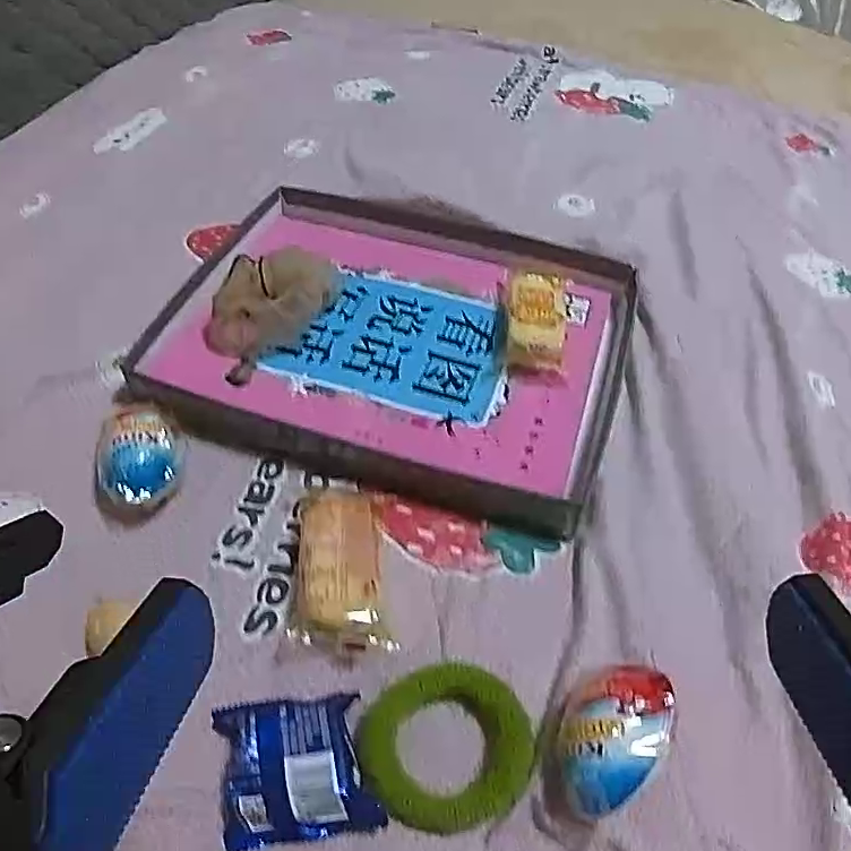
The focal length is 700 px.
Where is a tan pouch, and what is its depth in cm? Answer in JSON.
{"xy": [268, 297], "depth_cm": 46.1}
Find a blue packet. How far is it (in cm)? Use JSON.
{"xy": [290, 772], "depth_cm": 25.0}
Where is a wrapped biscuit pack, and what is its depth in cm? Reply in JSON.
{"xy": [338, 573], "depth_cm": 32.3}
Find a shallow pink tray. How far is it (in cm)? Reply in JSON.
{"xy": [593, 410], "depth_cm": 45.4}
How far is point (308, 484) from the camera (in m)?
0.400
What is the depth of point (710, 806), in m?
0.271
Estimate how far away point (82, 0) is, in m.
0.748
